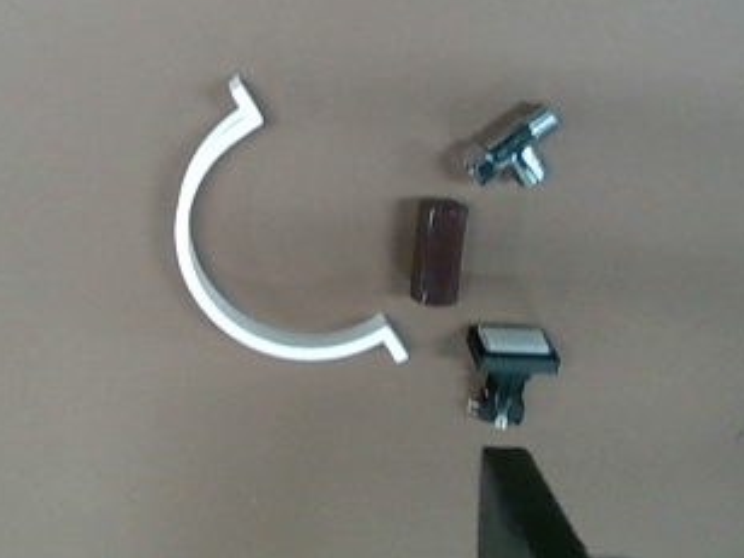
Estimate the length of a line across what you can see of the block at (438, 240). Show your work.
Physical size ~ 6.6 cm
Opposite edges: (431, 306), (444, 198)
Size in the image = sqrt((444 - 431)**2 + (306 - 198)**2) = 109 px
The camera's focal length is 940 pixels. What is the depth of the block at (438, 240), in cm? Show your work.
Distance from the camera = focal length * physical size / size in the image = 940 * 6.6 / 109 = 56.9 cm
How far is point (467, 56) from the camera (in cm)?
55.5
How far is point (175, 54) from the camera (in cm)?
54.9
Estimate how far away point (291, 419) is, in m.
0.603
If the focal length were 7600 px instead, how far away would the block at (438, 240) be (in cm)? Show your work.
Distance from the camera = focal length * physical size / size in the image = 7600 * 6.6 / 109 = 460.2 cm
